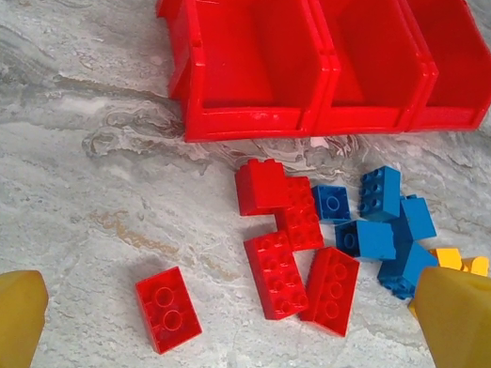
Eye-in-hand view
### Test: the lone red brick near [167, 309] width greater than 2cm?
Yes.

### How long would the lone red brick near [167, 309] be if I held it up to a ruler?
Estimated 4.8cm.

